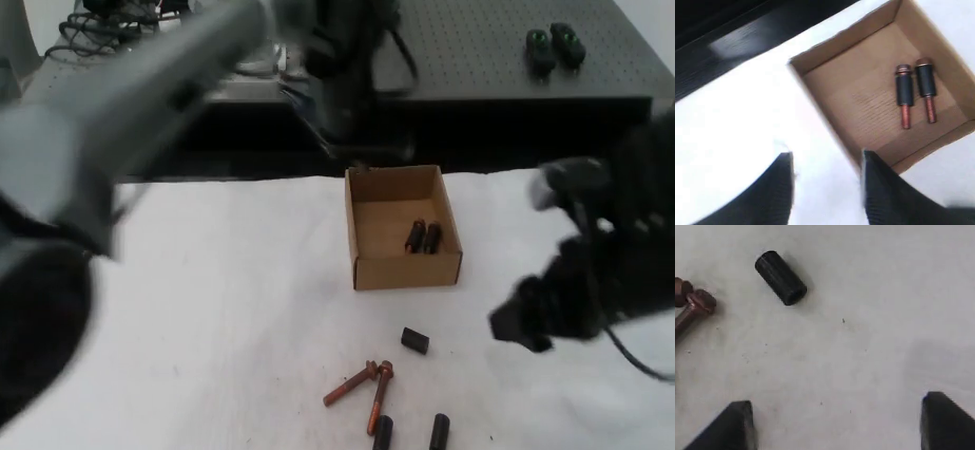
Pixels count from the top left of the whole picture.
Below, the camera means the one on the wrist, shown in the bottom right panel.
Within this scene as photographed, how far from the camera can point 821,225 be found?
0.260m

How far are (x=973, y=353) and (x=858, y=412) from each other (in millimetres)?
74

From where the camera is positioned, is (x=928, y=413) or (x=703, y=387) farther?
(x=703, y=387)

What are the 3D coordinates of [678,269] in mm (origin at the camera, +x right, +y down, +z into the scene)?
(-103, -48, 277)

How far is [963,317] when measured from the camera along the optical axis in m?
0.227

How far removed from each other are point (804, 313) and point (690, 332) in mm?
78

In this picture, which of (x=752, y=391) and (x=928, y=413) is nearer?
(x=928, y=413)

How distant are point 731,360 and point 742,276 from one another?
0.057m

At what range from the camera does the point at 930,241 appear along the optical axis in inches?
9.47

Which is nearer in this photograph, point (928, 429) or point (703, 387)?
point (928, 429)

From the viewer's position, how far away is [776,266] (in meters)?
0.245

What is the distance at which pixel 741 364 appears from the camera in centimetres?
25.1

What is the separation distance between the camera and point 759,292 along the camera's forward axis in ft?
0.851

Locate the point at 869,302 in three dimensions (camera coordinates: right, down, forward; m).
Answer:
(0.028, -0.022, 0.241)

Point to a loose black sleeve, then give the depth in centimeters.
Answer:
[781,278], 24.3 centimeters

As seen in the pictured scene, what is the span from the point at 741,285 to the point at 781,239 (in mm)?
41

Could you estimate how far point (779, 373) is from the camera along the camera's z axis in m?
0.245

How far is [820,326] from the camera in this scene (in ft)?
0.805
